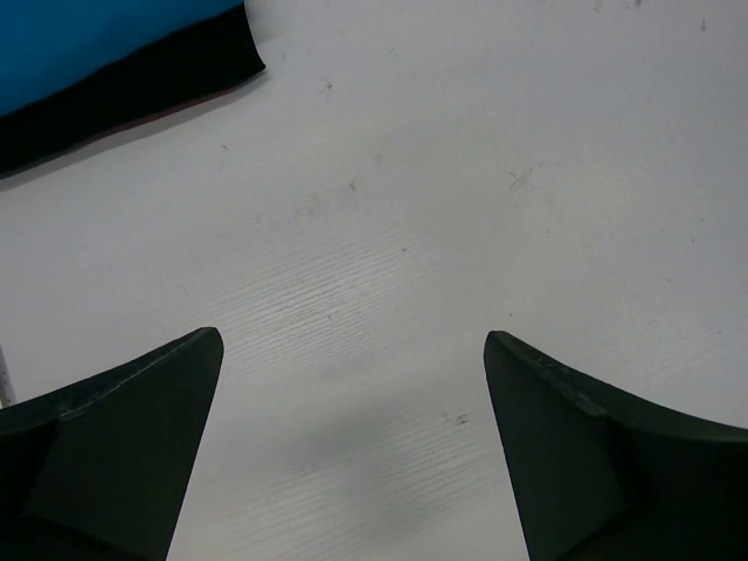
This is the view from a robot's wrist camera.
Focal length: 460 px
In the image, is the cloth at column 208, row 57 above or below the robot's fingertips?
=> Above.
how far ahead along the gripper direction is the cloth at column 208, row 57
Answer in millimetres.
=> Roughly 247 millimetres.
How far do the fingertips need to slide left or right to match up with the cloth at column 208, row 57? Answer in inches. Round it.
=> 4 inches left.
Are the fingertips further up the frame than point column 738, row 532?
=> Yes.
